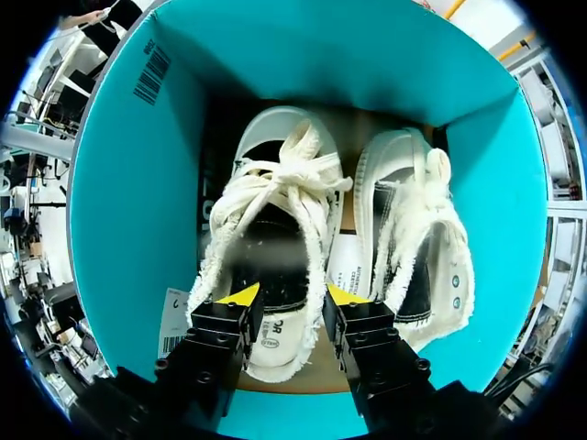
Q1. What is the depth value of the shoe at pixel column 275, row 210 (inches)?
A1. The shoe at pixel column 275, row 210 appears at a camera distance of 4.8 in.

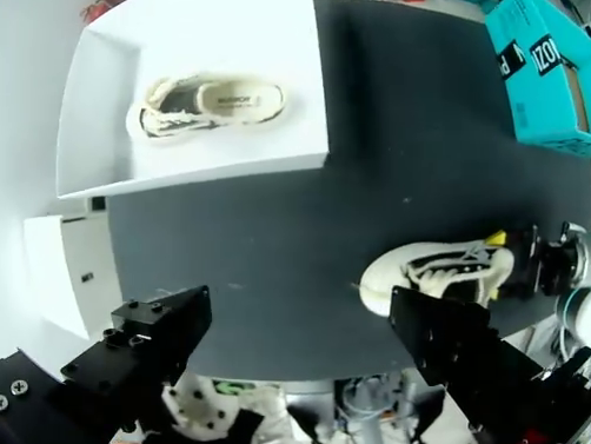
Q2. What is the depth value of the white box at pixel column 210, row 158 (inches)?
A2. The white box at pixel column 210, row 158 appears at a camera distance of 13.8 in.

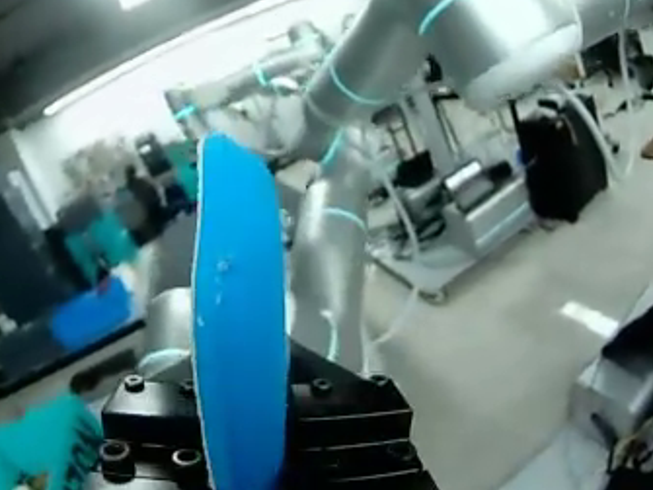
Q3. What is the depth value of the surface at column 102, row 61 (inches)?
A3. The surface at column 102, row 61 appears at a camera distance of 137.2 in.

